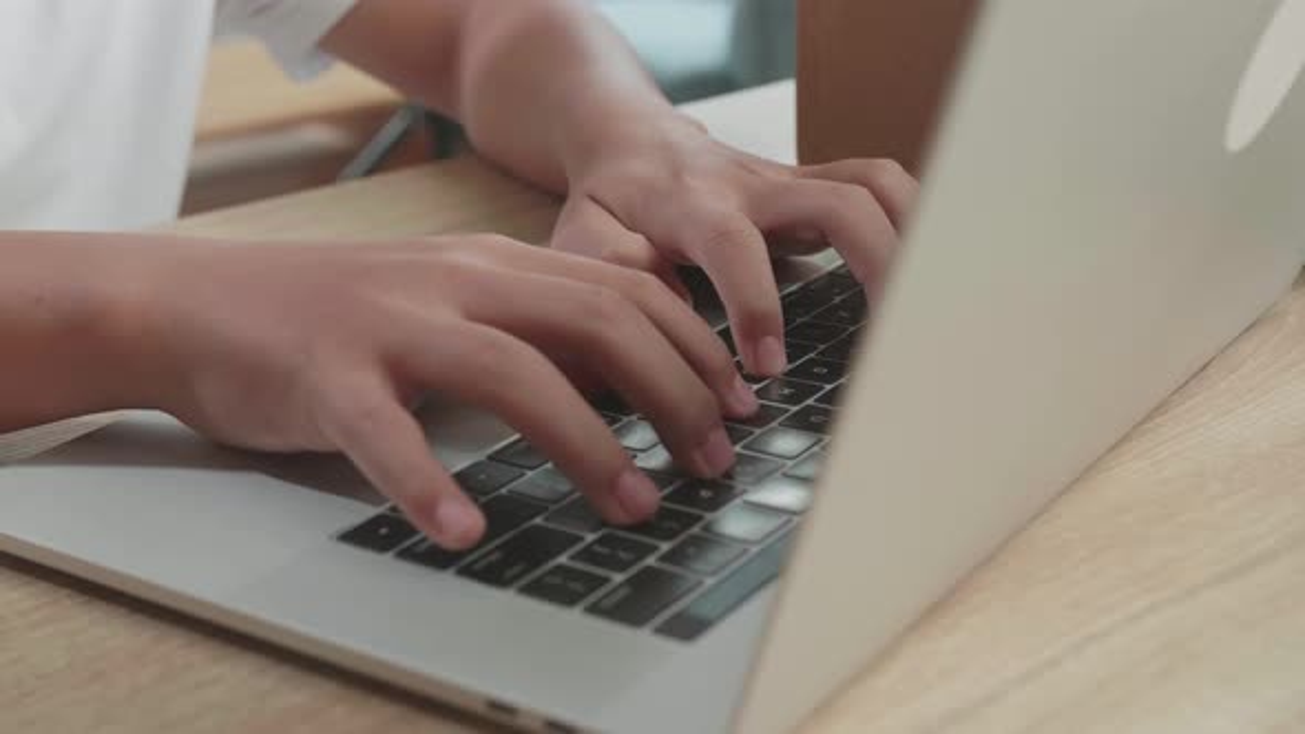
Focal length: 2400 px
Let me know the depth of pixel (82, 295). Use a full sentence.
From the viewpoint of this photo, pixel (82, 295) is 74.3 cm away.

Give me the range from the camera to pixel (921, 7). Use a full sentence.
Pixel (921, 7) lies at roughly 87.6 cm from the camera.

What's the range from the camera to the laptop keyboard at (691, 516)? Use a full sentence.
The laptop keyboard at (691, 516) is at a depth of 63.6 cm.

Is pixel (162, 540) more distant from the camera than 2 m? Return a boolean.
false

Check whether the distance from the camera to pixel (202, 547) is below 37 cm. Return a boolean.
false

